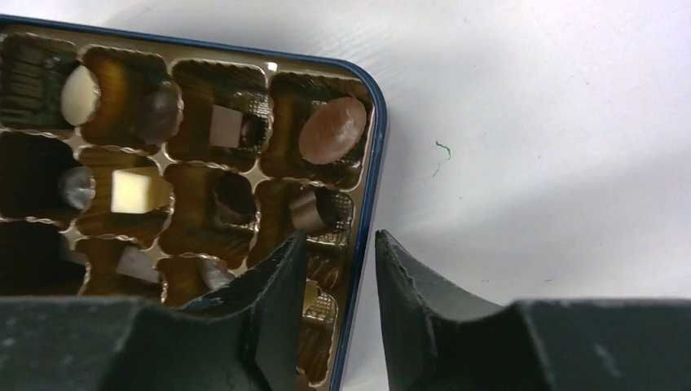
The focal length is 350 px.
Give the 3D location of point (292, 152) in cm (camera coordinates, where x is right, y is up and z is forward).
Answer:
(-2.4, 2.1, 16.6)

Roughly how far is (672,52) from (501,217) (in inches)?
4.09

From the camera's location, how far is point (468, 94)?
0.174 metres

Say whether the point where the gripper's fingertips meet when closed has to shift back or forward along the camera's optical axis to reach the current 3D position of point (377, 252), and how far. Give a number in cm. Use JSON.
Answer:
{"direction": "back", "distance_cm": 3.1}

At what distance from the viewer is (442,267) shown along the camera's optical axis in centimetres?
18.7

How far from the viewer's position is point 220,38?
0.191 m

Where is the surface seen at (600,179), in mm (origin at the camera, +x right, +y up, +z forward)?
(125, 8, 170)

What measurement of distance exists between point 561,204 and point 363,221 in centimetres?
10.6

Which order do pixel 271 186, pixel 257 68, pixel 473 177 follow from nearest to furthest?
1. pixel 257 68
2. pixel 271 186
3. pixel 473 177

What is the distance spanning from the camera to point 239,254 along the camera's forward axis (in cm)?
16.5

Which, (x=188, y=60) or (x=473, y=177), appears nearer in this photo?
(x=188, y=60)

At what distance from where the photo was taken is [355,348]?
199mm

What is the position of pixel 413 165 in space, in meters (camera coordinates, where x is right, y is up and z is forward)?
(0.036, 0.016, 0.183)

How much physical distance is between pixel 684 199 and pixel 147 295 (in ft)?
0.883

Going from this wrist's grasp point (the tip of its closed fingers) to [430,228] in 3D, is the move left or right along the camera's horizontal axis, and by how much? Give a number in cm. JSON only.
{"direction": "right", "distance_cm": 4.7}

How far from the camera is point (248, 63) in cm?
13.6

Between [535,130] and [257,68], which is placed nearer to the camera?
[257,68]

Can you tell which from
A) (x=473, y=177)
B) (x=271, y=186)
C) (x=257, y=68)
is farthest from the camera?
(x=473, y=177)

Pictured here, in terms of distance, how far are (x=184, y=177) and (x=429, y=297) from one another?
13.1 cm

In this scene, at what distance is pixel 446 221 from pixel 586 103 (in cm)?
8.6

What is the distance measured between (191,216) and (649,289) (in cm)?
22.8

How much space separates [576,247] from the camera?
175mm

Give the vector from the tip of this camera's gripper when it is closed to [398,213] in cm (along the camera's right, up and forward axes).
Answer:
(3.1, 0.8, 3.8)

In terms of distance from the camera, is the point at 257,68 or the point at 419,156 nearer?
the point at 257,68

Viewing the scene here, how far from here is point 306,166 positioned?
16.7 cm

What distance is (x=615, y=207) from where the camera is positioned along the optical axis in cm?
17.0

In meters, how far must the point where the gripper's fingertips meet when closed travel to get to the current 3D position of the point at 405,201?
0.052
